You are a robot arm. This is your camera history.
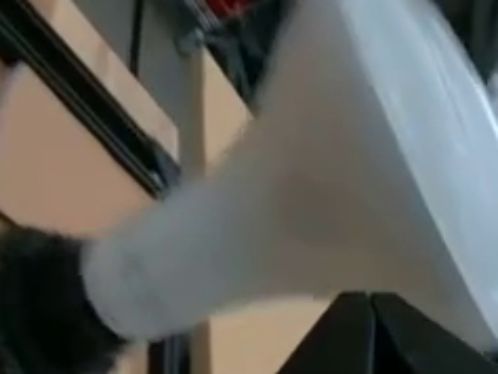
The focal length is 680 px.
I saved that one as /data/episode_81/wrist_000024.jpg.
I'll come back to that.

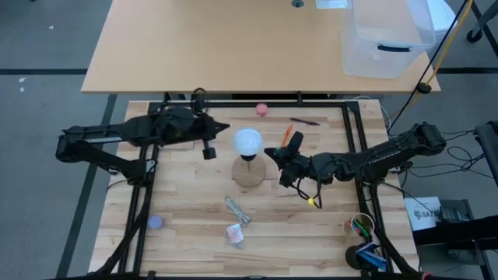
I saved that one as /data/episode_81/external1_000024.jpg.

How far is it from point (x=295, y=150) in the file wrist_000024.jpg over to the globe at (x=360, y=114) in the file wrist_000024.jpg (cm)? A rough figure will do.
About 2 cm.
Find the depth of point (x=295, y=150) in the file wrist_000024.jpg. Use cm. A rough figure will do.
Approximately 15 cm.
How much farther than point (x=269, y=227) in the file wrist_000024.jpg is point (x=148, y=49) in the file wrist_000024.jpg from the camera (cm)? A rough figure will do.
I'd say 275 cm.
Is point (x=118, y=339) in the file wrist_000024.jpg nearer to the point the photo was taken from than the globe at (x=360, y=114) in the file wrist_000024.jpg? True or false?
false
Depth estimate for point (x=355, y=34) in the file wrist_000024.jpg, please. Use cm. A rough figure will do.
About 13 cm from the camera.
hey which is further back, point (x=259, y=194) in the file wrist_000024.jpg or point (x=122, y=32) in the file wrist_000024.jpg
Point (x=122, y=32) in the file wrist_000024.jpg.
